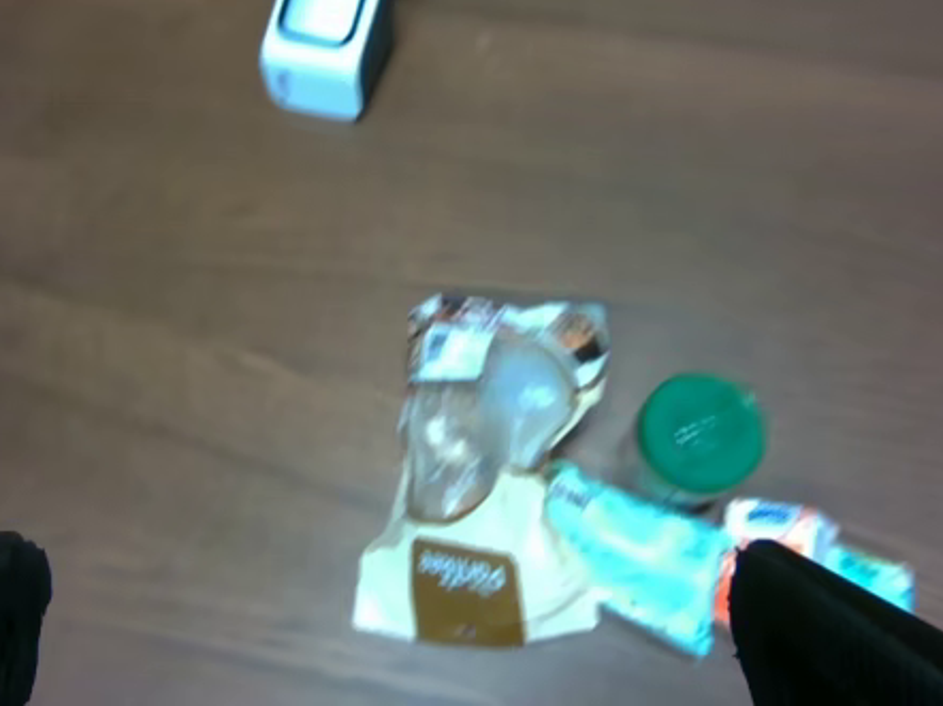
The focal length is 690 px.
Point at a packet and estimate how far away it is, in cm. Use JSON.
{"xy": [651, 549], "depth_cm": 41.0}
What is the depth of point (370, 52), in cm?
57.7
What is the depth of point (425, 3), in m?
0.654
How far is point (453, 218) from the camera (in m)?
0.554
